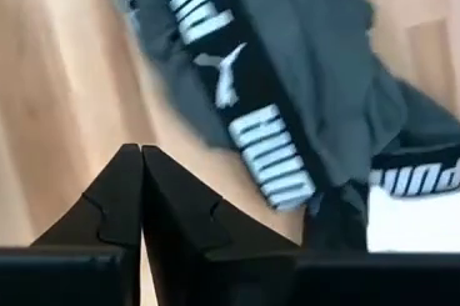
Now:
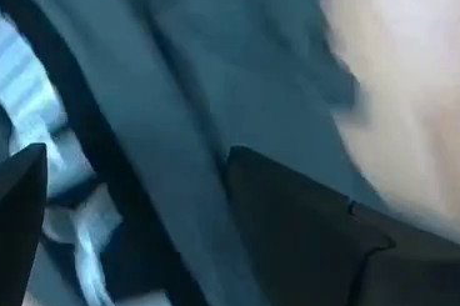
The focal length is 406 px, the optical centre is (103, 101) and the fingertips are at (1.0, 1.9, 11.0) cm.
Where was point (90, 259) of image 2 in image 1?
[226, 73]
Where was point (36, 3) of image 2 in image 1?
out of view
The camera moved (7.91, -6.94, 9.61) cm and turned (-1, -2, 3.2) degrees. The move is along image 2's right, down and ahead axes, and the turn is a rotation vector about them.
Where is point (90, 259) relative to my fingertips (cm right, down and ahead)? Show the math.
Same point in image 1: (226, 73)
Lens distortion: small
With the camera's turn undone = (226, 73) rotated by (1, 2, -3.2) degrees = (240, 58)
Parallax in y = 58 - 259 = -201 px
Pixels from centre = 58 - 101 = -43 px
Depth = (focal length * move down - pixels from centre * move ahead) / parallax = (406 * (-6.94) - (-43) * 9.61) / (-201) = (-2817.64 - (-413.23)) / (-201) = -2404.41 / (-201) = 12.0 cm
Right of the camera = (x - centre x) * depth / focal length = (90 - 103) * 12.0 / 406 = -0.4 cm
Down from the camera = (y - centre y) * depth / focal length = (259 - 101) * 12.0 / 406 = 4.7 cm
From the fingertips = (right, down, depth) - fingertips = (-0.4, 4.7, 12.0) - (1.0, 1.9, 11.0) = (-1.4, 2.8, 1.0) cm
Between the fingers? no
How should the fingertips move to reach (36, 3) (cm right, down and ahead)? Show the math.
Same point in image 1: out of view, so can't triangulate
Estimated depth: about 12.1 cm
Right of the camera = (x - centre x) * depth / focal length = (36 - 103) * 12.1 / 406 = -2.0 cm
Down from the camera = (y - centre y) * depth / focal length = (3 - 101) * 12.1 / 406 = -2.9 cm
From the fingertips = (right, down, depth) - fingertips = (-2.0, -2.9, 12.1) - (1.0, 1.9, 11.0) = (-3.0, -4.8, 1.1) cm
Between the fingers? no
